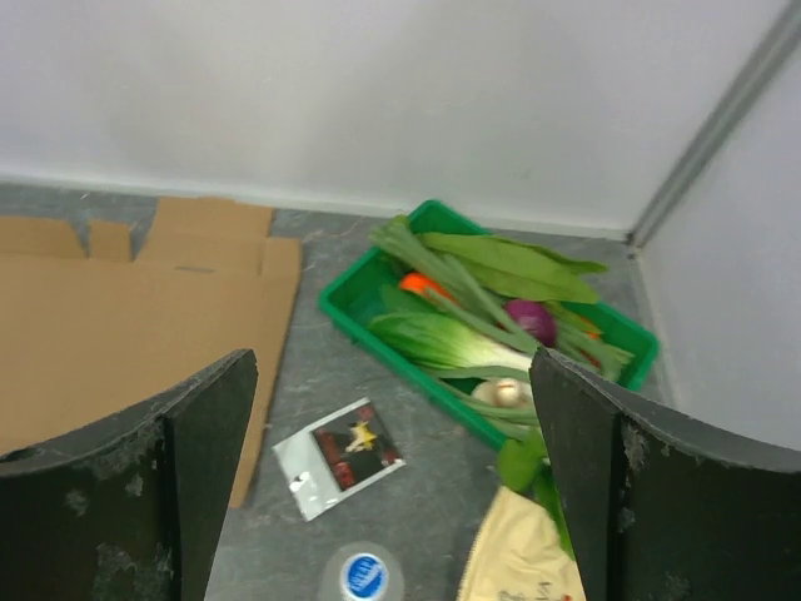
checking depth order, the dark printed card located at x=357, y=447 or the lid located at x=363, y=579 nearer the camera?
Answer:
lid
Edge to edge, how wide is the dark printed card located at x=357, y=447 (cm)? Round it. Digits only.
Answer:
8
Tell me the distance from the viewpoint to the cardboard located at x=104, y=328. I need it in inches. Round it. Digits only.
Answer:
25
